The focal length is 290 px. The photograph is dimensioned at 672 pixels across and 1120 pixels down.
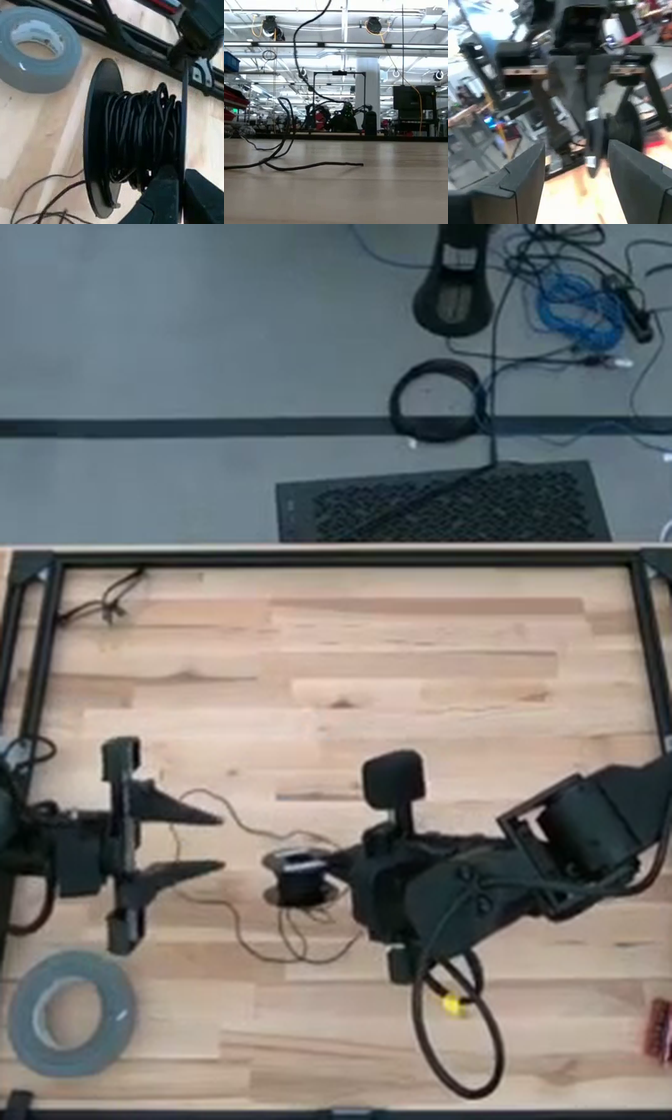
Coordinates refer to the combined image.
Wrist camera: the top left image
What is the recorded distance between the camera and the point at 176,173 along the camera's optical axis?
0.313ft

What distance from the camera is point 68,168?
42.7cm

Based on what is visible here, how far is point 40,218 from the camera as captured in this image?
0.378m

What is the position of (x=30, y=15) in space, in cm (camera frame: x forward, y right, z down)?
(48.8, -12.6, -15.2)

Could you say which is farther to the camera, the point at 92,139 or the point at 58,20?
the point at 58,20

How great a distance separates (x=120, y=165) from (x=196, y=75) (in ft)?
1.715

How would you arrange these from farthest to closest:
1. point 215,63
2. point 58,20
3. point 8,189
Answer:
point 215,63
point 58,20
point 8,189

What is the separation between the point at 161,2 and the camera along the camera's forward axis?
6.633 feet

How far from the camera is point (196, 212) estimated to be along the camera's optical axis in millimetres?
75

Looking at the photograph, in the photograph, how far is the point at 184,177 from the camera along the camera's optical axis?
3.60 inches

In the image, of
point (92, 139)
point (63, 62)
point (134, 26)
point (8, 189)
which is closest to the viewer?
point (92, 139)

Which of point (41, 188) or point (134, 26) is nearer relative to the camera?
point (41, 188)

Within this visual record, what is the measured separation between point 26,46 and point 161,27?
32.1cm

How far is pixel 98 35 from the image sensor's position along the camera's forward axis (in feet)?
1.877

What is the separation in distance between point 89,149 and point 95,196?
1.9cm

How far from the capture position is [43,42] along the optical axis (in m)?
0.517

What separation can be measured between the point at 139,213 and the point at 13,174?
1.189 feet

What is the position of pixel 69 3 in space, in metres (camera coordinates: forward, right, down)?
(0.583, -0.079, -0.208)

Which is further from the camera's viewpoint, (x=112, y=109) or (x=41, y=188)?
(x=41, y=188)

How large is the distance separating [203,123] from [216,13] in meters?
0.210

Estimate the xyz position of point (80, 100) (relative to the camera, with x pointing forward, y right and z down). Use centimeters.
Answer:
(49.7, -5.0, -1.9)

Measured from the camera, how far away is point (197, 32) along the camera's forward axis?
0.506m

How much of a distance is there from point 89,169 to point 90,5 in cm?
54.3
